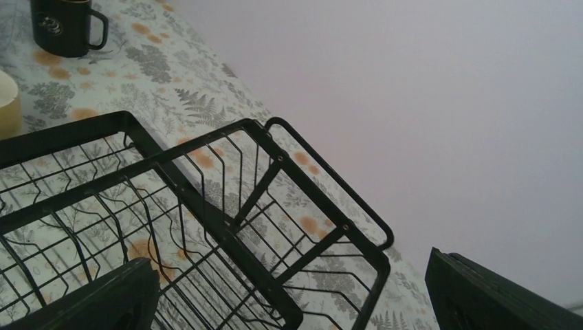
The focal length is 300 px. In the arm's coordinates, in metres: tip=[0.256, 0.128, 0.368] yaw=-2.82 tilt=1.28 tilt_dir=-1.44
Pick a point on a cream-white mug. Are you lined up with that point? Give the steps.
Cream-white mug: at (11, 110)
Spot straight below the gripper: below the image
Offset right in the image ~ -0.241 m
Offset up in the image ~ 0.247 m
Image right, in the arm's axes = (cos(yaw), sin(yaw)) = (cos(-2.82), sin(-2.82)) = (-0.949, -0.316)
Image up, in the arm's axes = (-sin(yaw), cos(yaw)) = (0.316, -0.949)
Move = offset right * image right + offset up * image up = -0.241 * (-0.949, -0.316) + 0.247 * (0.316, -0.949) = (0.307, -0.158) m
Goal = tip + move = (0.256, 0.128) + (0.307, -0.158) = (0.563, -0.030) m
Length of the move = sqrt(0.307**2 + (-0.158)**2) = 0.345 m
Lined up (within 0.02 m)? 0.345 >= 0.02, so no
